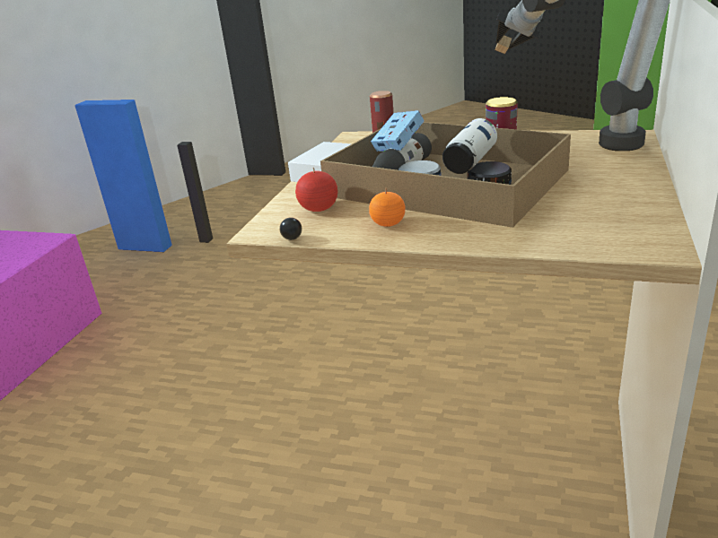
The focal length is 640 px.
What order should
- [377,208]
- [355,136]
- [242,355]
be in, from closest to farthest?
[377,208] → [355,136] → [242,355]

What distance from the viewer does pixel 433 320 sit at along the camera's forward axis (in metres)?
2.33

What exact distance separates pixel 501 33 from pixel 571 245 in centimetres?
92.8

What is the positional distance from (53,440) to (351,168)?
1.37 meters

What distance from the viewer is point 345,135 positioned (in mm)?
1656

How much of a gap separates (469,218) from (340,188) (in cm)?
27.8

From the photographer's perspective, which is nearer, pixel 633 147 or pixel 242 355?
pixel 633 147

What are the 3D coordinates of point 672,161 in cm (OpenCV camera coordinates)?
(59.3, -20.3, 120.2)

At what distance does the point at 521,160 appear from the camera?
1337mm

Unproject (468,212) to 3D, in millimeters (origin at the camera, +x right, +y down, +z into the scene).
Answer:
(193, -100, 1117)

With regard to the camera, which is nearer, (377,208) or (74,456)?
(377,208)

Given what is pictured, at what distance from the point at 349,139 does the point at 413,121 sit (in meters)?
0.33

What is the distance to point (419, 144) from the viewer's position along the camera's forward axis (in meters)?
1.36

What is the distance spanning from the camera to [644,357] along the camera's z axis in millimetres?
1403

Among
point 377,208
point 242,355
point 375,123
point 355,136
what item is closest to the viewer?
point 377,208

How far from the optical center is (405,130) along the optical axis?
1.31m

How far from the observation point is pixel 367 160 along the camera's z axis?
4.559ft

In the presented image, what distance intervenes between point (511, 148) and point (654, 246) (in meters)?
0.44

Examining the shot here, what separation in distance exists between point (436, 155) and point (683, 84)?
0.51 m

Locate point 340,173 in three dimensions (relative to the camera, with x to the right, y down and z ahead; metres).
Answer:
(-0.036, -0.186, 1.240)

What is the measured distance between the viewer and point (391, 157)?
1295 mm

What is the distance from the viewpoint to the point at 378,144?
133.8cm
